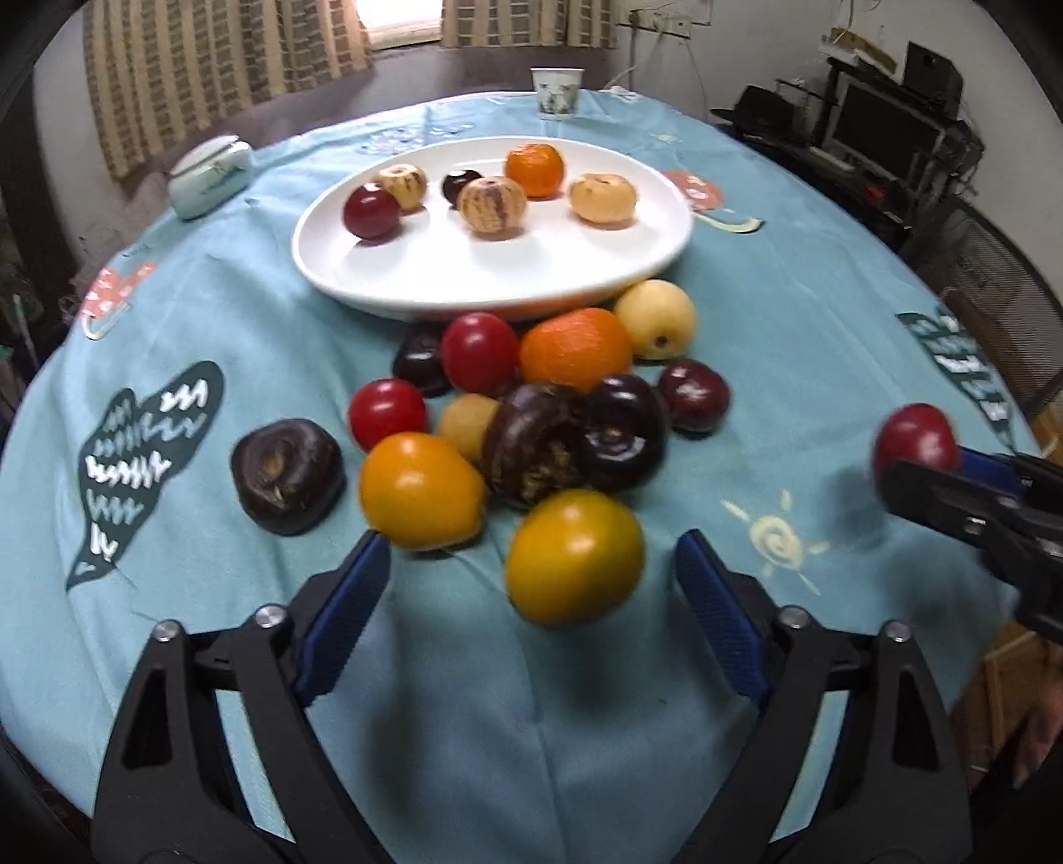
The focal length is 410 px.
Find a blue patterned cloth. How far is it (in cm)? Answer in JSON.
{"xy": [482, 736], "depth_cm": 9.3}
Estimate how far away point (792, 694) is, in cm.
4.6
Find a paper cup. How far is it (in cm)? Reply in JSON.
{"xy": [555, 85], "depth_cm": 42.2}
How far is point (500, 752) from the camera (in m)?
0.090
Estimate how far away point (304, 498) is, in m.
0.127
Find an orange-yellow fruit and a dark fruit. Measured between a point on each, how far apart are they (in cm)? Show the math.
Orange-yellow fruit: at (581, 346), depth ≈ 14.4 cm
Dark fruit: at (286, 469), depth ≈ 12.9 cm
Offset in the image plane ≈ 11.6 cm
Depth offset = 14.4 − 12.9 = 1.5 cm
Total distance = √(offset in the image plane² + depth offset²) = √(11.6² + 1.5²) = 11.7 cm
